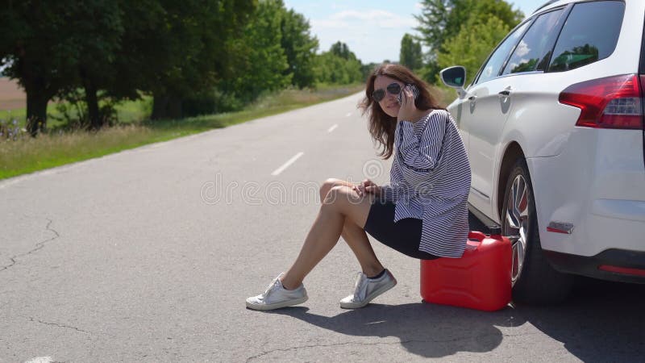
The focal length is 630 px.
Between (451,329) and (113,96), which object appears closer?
(451,329)

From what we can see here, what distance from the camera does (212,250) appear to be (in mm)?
5270

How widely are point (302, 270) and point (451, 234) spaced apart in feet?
3.07

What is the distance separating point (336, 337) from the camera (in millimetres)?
3389

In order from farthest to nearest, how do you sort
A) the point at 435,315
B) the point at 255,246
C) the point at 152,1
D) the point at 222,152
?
the point at 152,1
the point at 222,152
the point at 255,246
the point at 435,315

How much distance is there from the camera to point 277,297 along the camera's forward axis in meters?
3.83

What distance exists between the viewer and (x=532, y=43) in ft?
14.5

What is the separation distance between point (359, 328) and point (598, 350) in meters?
1.23

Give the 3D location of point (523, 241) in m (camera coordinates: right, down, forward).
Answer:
(1.17, 0.35, 3.65)

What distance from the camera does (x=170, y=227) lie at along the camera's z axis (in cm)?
612

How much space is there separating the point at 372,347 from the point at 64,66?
63.9ft

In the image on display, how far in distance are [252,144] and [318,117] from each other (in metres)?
13.5

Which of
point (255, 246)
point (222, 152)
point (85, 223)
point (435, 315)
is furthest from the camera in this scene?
point (222, 152)

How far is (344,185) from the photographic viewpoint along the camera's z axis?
390cm

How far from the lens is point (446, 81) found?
208 inches

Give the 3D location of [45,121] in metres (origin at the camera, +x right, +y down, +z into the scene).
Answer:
(-10.09, -2.19, 22.86)

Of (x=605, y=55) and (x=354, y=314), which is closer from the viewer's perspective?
(x=605, y=55)

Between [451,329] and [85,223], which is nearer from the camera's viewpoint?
[451,329]

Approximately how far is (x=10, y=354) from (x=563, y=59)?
337 centimetres

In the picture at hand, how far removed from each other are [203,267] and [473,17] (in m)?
53.8

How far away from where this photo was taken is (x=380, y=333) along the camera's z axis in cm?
343

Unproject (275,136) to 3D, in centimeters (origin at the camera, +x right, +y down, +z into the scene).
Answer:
(-130, -124, 1733)

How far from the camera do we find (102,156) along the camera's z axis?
1273 cm
